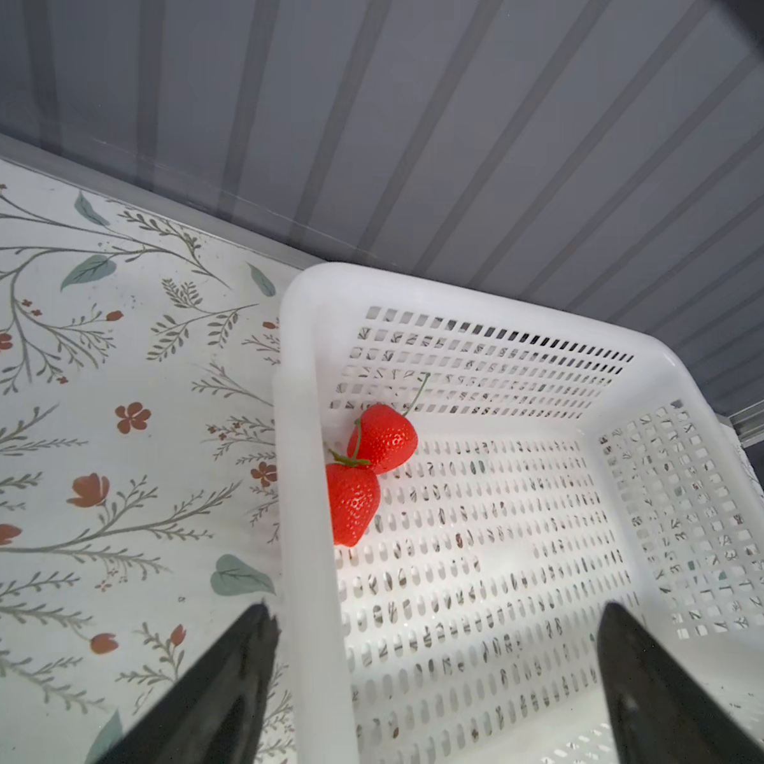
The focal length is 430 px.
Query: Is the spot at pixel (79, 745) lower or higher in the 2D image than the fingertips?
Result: lower
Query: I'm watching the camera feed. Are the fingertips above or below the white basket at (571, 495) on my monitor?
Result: below
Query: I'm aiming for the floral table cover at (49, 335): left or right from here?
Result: left
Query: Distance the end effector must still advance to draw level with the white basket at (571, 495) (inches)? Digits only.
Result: 8.9
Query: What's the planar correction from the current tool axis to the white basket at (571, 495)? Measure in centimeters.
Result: 12.0 to the right, 16.0 down
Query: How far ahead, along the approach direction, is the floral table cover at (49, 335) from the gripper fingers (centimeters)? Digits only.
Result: 15.1
